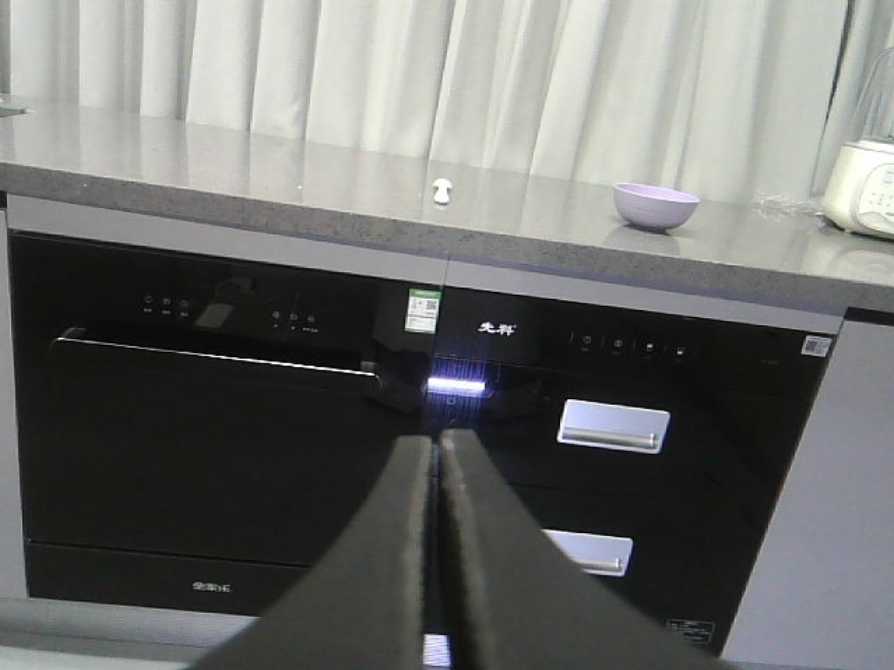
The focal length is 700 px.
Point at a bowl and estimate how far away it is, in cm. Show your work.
Pixel: (657, 208)
Endpoints: (615, 200), (689, 214)
Apparent span = sqrt((689 - 615)^2 + (214 - 200)^2) = 75 px
Actual span ≈ 11.2 cm
Depth = focal length * actual span / apparent span = 700 * 11.2 / 75 = 104.5 cm
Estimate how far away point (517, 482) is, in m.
1.092
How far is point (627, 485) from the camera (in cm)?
110.2
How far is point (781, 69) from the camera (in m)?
1.519
